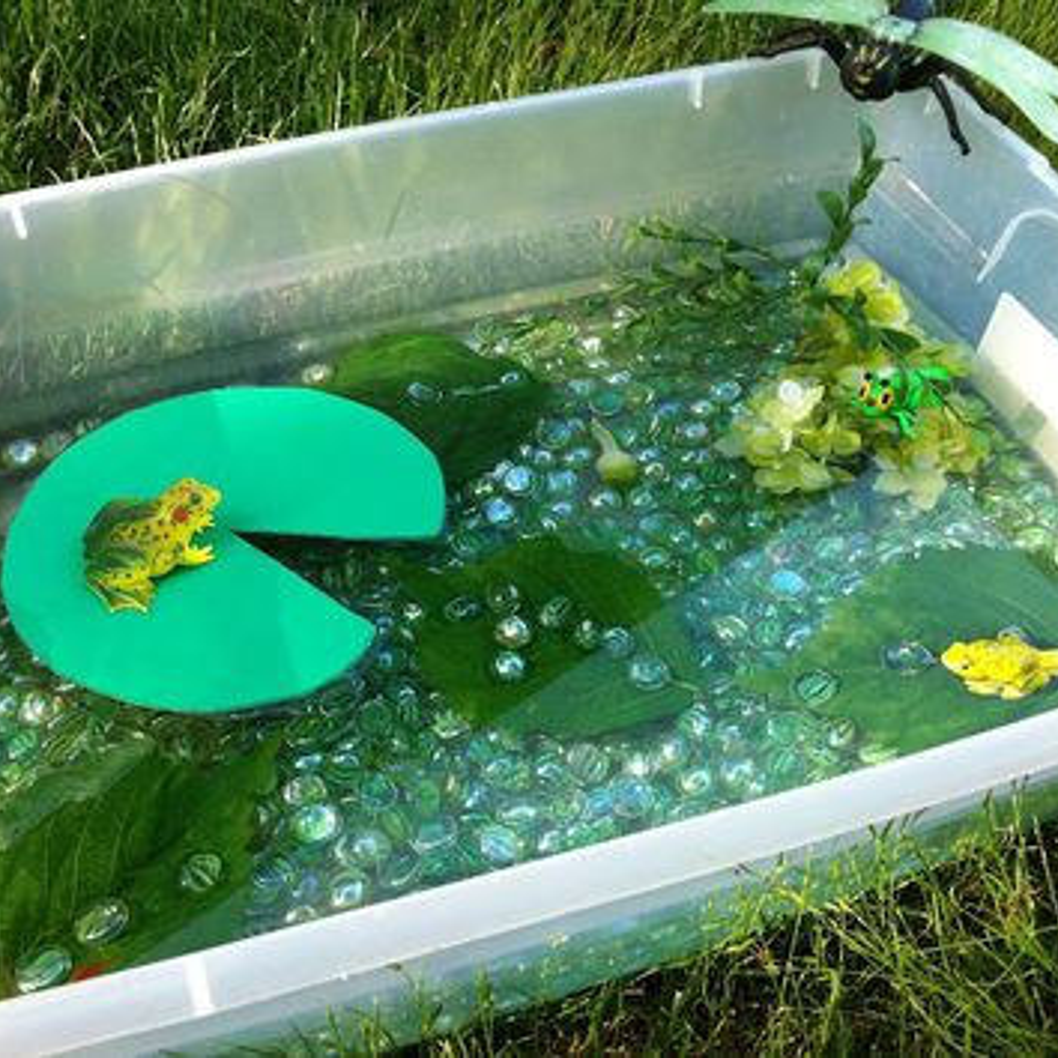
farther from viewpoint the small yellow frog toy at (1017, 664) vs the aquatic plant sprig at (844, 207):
the aquatic plant sprig
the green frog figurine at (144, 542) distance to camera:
96.8 centimetres
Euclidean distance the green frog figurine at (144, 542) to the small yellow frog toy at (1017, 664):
38.5 centimetres
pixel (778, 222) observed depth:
115.3 centimetres
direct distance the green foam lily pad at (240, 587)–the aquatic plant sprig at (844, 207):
36.6 centimetres
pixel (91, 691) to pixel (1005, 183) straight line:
50.1 centimetres
